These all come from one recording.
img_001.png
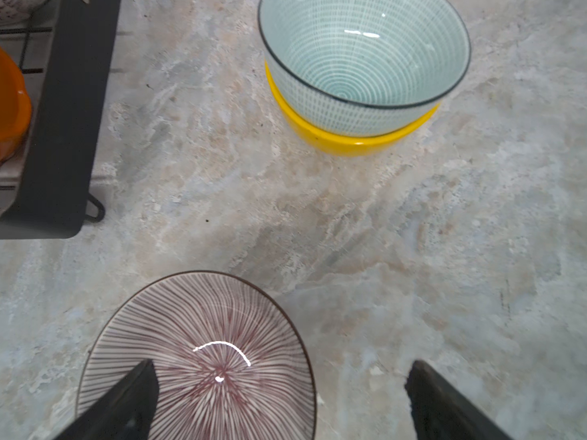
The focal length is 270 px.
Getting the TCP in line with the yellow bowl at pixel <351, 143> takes 4 centimetres to the right and 6 centimetres up.
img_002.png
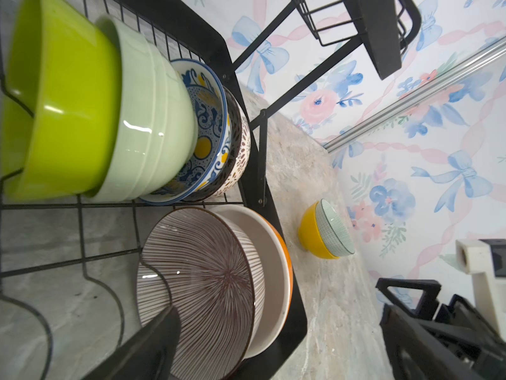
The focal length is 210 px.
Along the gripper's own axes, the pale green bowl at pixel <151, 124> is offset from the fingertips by 7 centimetres to the left, 7 centimetres up and 6 centimetres forward.
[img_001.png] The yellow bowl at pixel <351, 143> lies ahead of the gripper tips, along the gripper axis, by 9 centimetres.
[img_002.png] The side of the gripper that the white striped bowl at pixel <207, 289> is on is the left.
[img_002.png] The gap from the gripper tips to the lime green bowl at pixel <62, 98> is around 13 centimetres.
